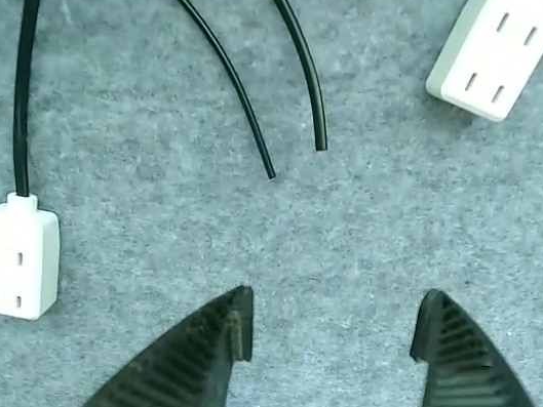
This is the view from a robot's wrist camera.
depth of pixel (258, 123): 19.9cm.
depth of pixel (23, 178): 20.6cm.
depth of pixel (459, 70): 16.9cm.
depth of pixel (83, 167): 21.0cm.
